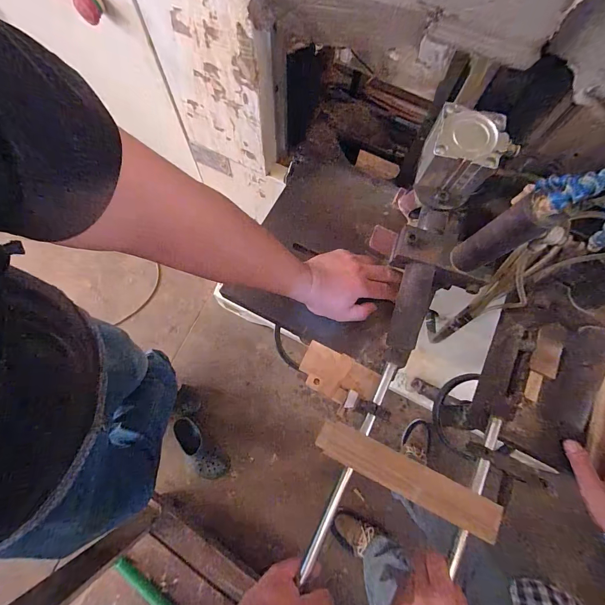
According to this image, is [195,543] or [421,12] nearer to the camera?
[421,12]

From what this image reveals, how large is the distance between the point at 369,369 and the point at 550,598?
17.23 inches

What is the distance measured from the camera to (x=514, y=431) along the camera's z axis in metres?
0.474

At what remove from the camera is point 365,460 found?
1.373 ft

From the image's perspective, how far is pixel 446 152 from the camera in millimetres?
392

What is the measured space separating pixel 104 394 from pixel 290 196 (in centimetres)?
47.6

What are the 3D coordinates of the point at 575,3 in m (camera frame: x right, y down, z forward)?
(0.241, -0.265, 0.288)

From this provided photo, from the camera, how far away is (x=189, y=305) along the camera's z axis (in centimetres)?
138.2

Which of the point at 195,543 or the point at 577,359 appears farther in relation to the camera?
the point at 195,543

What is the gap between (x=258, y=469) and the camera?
1.189m

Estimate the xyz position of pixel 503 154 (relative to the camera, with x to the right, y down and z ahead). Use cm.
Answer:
(24.2, -17.8, 39.1)

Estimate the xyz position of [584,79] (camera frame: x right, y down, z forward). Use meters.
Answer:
(0.322, -0.254, 0.371)

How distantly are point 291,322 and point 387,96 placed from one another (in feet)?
2.742

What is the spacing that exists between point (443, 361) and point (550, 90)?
0.776 m

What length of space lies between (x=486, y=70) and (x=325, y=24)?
0.811 feet

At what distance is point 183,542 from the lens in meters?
1.024

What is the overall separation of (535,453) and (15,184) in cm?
63.2

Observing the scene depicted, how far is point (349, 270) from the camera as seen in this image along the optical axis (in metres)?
0.465

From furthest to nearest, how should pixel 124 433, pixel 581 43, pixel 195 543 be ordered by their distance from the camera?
pixel 195 543, pixel 124 433, pixel 581 43

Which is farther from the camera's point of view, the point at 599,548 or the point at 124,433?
the point at 599,548

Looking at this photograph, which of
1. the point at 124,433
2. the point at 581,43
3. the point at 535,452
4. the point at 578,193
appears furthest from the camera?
the point at 124,433

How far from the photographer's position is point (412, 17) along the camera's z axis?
0.371 m

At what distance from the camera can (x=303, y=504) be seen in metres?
1.153
